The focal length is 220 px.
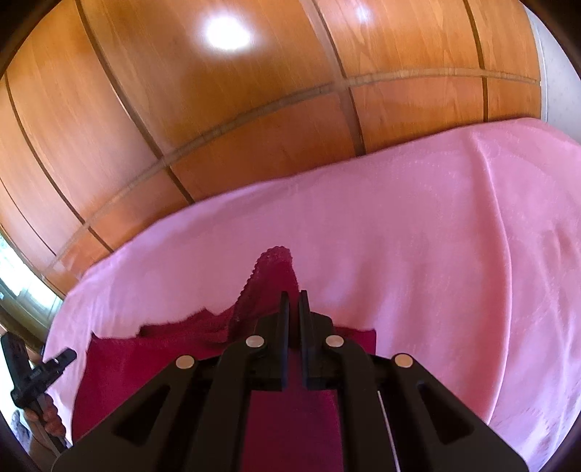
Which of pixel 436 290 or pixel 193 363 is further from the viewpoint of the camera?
pixel 436 290

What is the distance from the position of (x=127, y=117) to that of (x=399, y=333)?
21.23 inches

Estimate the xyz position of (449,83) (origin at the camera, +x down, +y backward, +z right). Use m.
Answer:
(-0.320, -0.272, 0.316)

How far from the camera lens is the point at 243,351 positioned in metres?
0.07

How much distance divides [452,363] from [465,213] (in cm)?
17.6

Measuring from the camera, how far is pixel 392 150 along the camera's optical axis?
340 mm

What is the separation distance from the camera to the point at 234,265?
0.29 metres

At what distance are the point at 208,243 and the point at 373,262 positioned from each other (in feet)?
0.84

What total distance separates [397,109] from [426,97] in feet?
0.24

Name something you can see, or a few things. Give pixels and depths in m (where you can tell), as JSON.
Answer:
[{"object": "garment", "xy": [145, 363]}, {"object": "pink bedspread", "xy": [436, 254], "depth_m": 0.197}]

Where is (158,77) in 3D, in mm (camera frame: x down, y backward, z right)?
(-290, -259, -230)

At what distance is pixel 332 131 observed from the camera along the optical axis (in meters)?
0.37

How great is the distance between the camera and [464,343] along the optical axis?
132 mm

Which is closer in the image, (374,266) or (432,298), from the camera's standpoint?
(432,298)

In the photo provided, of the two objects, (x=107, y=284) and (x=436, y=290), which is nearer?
(x=436, y=290)

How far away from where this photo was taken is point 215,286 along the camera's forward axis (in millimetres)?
278

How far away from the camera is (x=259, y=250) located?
0.29m

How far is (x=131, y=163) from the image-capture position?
0.37 m
